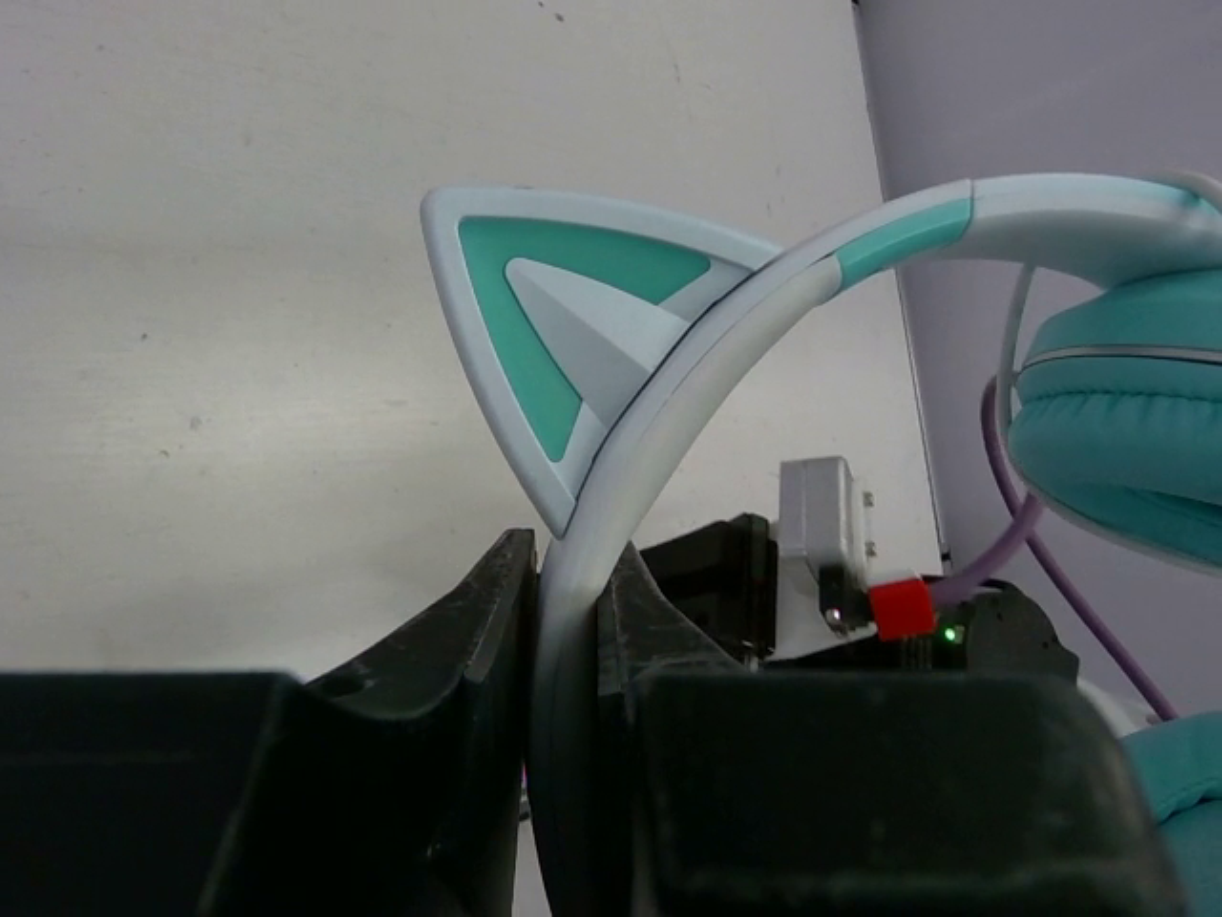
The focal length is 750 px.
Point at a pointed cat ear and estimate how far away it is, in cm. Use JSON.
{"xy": [569, 291], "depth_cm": 10.9}
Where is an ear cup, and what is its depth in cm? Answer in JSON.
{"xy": [1114, 434], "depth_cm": 12.0}
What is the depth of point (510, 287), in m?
0.108
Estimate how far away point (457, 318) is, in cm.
10.7
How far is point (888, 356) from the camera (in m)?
0.727
